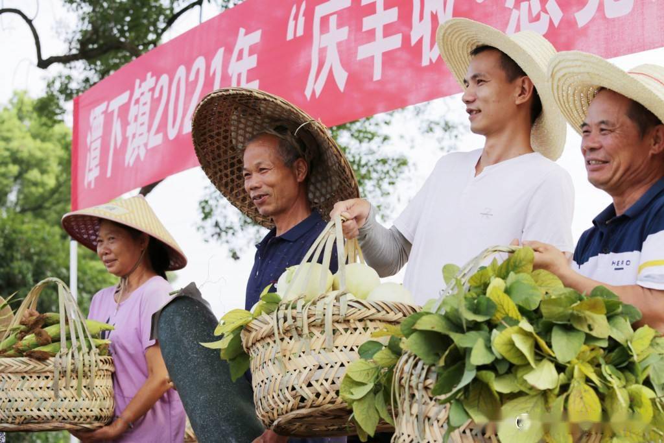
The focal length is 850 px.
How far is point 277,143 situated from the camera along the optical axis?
2.76 meters

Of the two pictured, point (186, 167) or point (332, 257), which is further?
point (186, 167)

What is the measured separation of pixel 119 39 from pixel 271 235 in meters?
6.87

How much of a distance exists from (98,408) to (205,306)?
909 millimetres

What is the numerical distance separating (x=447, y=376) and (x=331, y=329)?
454mm

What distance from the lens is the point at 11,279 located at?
1220cm

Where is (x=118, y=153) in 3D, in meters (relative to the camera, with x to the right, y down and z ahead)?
(-1.35, -0.43, 5.38)

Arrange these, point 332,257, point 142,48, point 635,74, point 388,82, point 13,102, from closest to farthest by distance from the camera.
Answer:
point 635,74 < point 332,257 < point 388,82 < point 142,48 < point 13,102

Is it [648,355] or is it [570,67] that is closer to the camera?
[648,355]

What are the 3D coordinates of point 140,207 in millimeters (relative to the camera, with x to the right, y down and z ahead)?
(-802, -57, 3574)

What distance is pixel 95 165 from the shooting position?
559 centimetres

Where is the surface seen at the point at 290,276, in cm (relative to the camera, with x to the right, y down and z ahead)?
(-10, 13, 205)

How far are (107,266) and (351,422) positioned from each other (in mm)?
1881

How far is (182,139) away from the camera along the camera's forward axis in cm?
475

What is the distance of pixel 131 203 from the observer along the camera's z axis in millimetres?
3602

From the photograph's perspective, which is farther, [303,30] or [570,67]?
[303,30]

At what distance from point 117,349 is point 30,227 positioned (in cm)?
1068

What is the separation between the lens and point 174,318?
2193 millimetres

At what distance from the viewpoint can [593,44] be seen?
2771 mm

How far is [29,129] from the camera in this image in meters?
21.8

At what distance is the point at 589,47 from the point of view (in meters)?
2.78

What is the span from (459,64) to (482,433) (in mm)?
1543

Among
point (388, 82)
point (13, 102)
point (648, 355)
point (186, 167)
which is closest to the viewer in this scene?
point (648, 355)
